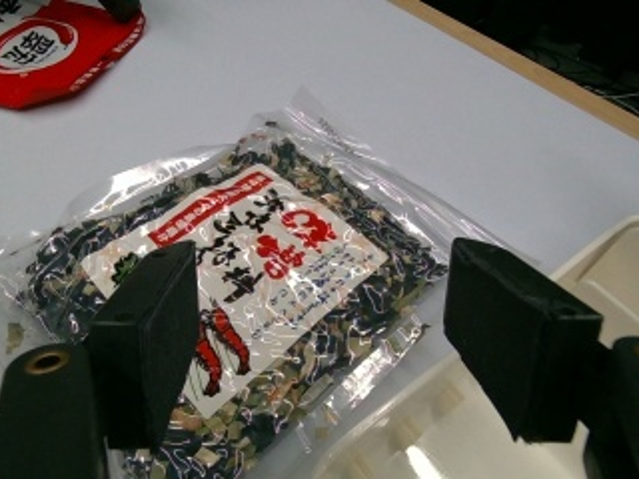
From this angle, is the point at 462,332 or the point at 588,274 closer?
the point at 462,332

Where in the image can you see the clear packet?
(264,248)

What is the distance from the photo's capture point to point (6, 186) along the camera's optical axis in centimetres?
24.5

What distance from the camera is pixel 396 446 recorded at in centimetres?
17.9

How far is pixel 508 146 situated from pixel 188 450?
29.3 cm

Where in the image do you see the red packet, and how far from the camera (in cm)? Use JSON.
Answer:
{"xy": [4, 46], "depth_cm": 32.7}

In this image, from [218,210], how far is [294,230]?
0.043 meters

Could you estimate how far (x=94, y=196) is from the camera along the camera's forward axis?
235 mm

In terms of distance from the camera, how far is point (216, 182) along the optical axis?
9.82 inches

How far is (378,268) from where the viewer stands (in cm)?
22.7

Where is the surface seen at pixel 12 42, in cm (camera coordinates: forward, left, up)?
(33.1, 24.8, 15.9)

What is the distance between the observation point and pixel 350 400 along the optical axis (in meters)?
0.185

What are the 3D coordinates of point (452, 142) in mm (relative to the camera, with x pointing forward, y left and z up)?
(324, -96, 71)

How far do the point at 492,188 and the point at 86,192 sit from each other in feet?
0.835

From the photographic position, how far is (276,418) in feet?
0.572

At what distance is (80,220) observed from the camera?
218 mm

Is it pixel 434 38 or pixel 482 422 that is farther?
pixel 434 38

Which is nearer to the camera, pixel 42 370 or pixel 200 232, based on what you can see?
pixel 42 370
